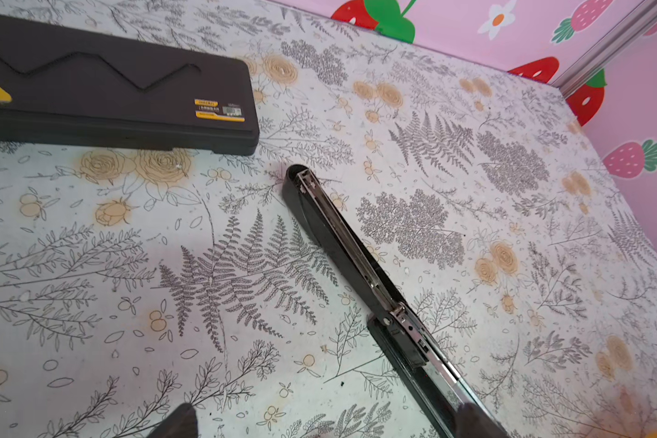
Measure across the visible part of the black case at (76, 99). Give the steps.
Actual size: about 9.0 cm
Endpoints: (74, 144), (81, 30)
Apparent size = sqrt((81 - 74)^2 + (144 - 30)^2) = 114 px
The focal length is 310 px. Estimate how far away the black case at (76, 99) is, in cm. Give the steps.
Distance from the camera = focal length * actual size / apparent size = 310 * 9.0 / 114 = 24.5 cm
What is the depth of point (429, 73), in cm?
47.0
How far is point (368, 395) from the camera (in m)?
0.238
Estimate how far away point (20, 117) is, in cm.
20.2
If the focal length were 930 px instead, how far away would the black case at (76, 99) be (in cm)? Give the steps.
Distance from the camera = focal length * actual size / apparent size = 930 * 9.0 / 114 = 73.4 cm
